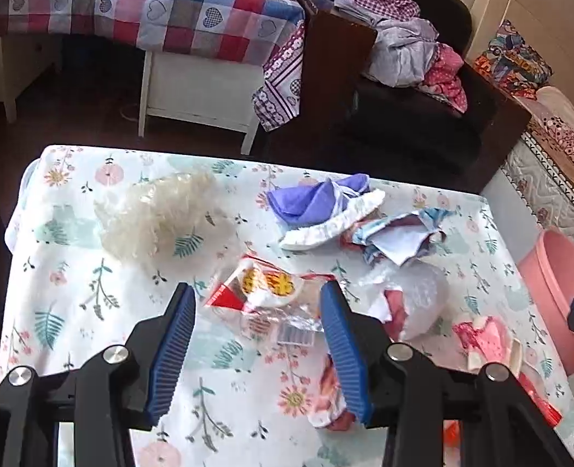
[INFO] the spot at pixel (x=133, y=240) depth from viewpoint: 7.5 inches
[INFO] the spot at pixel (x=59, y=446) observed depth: 4.8 inches
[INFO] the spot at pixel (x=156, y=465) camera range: 5.5 inches
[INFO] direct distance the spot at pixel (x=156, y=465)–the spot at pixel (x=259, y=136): 41.5 inches
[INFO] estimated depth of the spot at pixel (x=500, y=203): 45.8 inches
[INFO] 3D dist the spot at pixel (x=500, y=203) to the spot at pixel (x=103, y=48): 70.4 inches
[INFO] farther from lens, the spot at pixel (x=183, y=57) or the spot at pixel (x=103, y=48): the spot at pixel (x=103, y=48)
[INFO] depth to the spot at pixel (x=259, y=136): 43.0 inches
